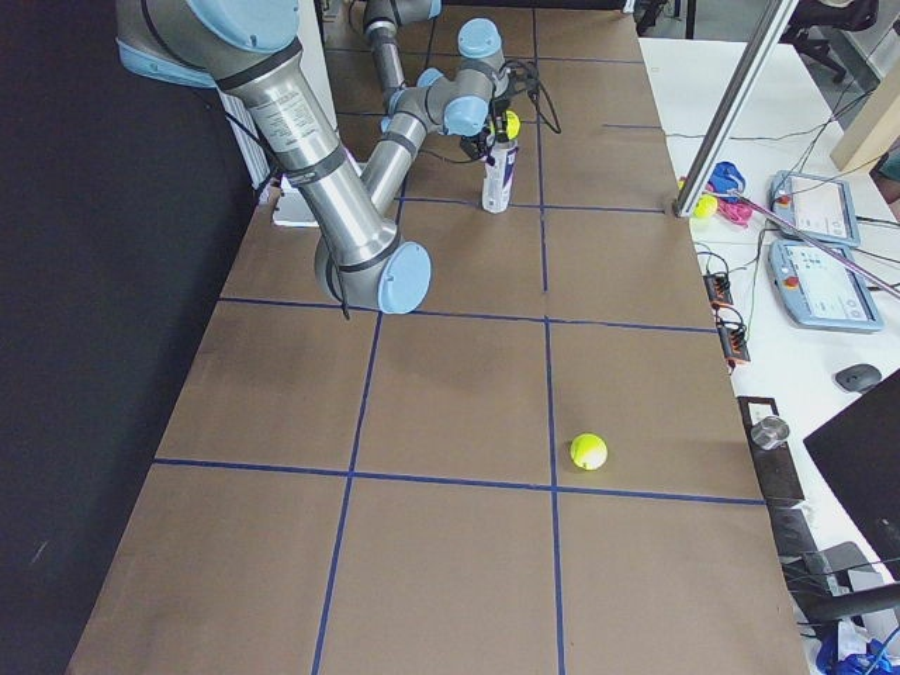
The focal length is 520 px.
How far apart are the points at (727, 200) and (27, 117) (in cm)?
170.2
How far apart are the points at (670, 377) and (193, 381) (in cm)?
104.8
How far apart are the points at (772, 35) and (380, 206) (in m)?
0.852
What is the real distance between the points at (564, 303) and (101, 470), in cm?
105.6
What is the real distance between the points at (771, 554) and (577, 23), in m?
1.983
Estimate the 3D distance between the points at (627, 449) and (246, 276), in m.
0.984
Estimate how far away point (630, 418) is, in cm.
109.1
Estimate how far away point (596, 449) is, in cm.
98.5
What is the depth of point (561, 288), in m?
1.292
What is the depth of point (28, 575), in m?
0.859
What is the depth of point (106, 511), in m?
1.050
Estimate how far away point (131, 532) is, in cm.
95.8
